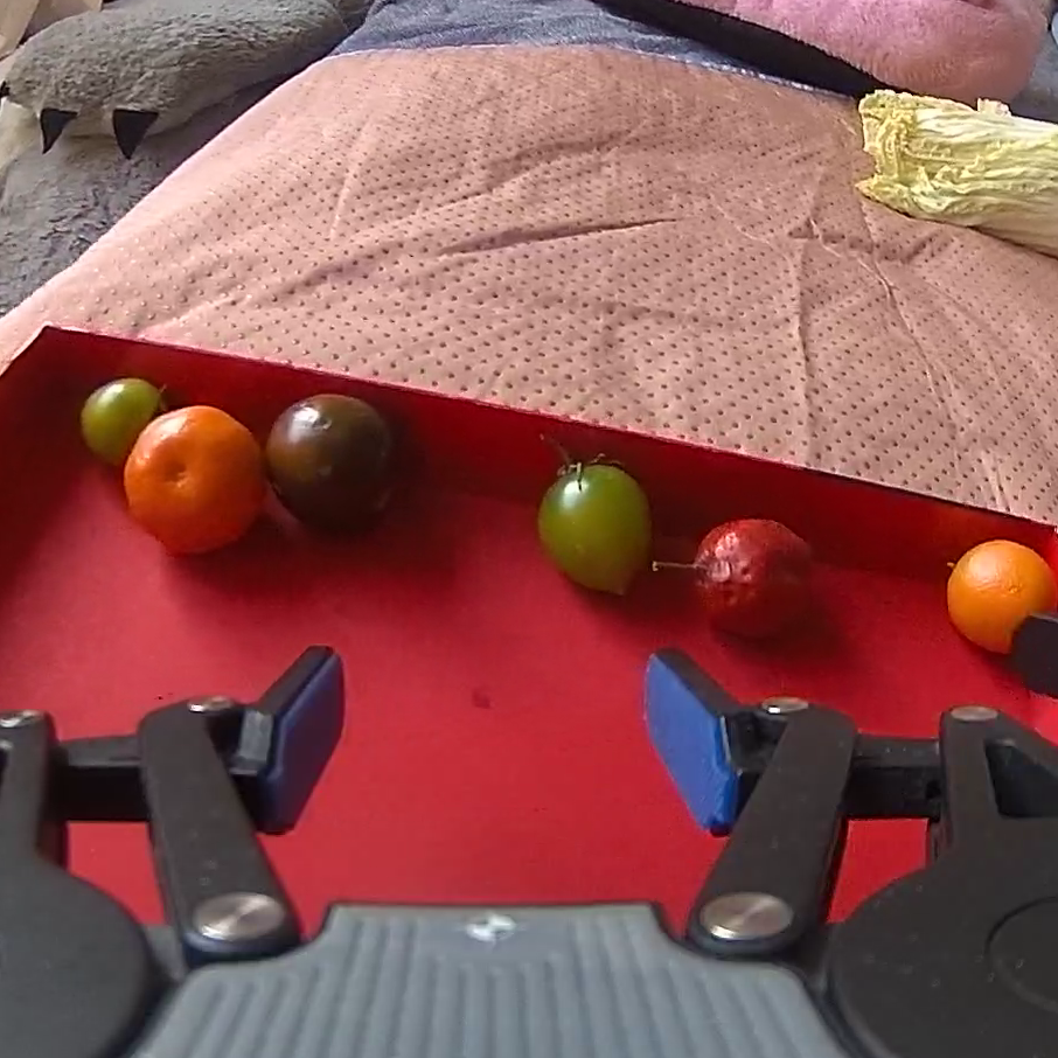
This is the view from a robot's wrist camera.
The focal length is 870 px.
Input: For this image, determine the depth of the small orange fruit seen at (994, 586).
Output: 22.6 centimeters.
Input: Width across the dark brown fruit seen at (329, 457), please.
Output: 3.5 centimeters.
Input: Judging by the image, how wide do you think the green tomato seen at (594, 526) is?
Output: 3.0 centimeters.
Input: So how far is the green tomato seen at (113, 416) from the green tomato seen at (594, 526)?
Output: 14.2 centimeters.
